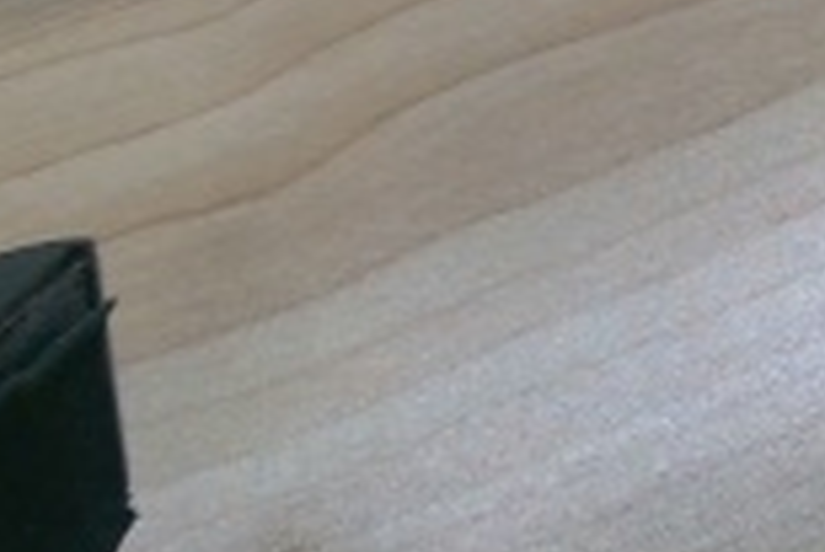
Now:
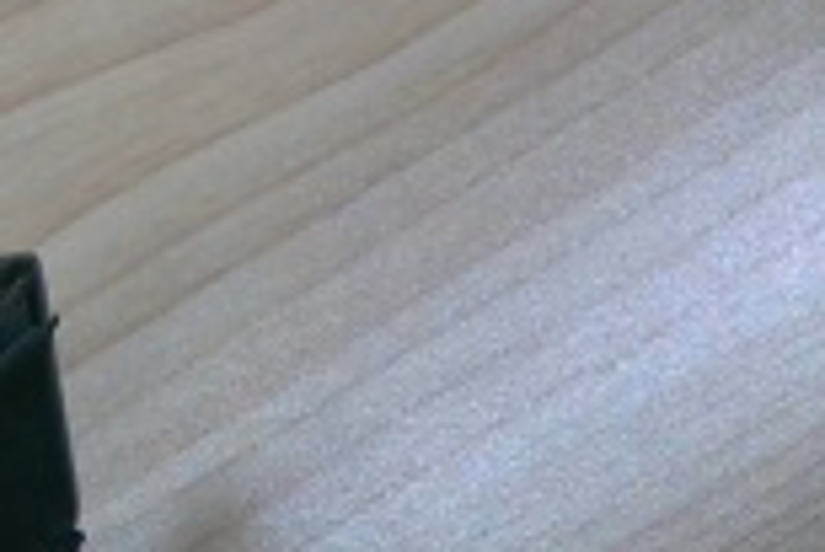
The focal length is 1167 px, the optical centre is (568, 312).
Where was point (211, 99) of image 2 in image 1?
out of view
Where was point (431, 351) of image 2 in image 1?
out of view
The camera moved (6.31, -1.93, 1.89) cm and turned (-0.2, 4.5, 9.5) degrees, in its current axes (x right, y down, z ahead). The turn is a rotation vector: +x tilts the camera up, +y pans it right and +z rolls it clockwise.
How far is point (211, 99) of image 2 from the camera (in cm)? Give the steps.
Match in image 1: out of view, so can't triangulate
Estimated depth ≈ 13.2 cm
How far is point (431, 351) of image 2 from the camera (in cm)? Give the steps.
Match in image 1: out of view, so can't triangulate
Estimated depth ≈ 11.9 cm
